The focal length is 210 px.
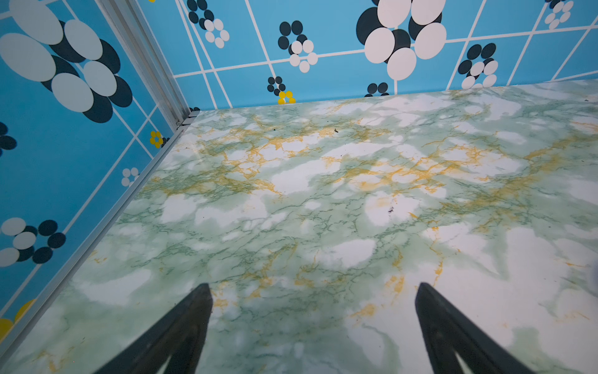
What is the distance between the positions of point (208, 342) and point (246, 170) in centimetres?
18.1

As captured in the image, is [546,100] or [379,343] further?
[546,100]

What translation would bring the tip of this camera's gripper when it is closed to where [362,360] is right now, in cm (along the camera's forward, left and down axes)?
(4.9, -3.5, 6.9)

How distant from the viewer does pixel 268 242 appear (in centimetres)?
21.1

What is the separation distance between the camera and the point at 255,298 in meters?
0.176

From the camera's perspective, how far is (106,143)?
0.325m

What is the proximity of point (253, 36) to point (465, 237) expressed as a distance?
0.427 metres

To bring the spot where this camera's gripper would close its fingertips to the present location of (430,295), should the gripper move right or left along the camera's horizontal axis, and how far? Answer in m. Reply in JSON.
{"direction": "right", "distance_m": 0.048}

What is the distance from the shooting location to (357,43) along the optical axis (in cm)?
39.0

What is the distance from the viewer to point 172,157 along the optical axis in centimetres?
32.7

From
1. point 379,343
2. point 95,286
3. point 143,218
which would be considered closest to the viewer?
point 379,343

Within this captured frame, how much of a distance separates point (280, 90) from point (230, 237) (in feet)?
1.050

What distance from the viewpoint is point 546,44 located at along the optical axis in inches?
15.18

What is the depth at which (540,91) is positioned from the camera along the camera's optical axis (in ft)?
1.192

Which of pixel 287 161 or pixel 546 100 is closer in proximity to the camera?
pixel 287 161

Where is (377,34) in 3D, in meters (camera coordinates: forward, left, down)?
(0.380, -0.118, -0.235)

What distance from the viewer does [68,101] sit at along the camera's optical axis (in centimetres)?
27.9

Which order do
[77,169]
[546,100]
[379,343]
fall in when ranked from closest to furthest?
[379,343], [77,169], [546,100]

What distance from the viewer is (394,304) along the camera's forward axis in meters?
0.164

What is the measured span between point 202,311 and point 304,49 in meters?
0.413

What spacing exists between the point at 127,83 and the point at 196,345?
0.442 metres

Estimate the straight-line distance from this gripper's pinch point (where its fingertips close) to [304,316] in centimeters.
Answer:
8.9

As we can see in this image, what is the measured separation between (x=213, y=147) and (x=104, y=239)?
166mm

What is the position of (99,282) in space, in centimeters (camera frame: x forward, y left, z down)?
(19.8, 20.1, 9.7)

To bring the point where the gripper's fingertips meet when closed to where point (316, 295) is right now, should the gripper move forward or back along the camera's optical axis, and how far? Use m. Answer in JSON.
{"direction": "forward", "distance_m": 0.080}

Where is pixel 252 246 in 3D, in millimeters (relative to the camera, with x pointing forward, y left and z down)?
(209, 59, 68)

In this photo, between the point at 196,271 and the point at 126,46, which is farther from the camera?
the point at 126,46
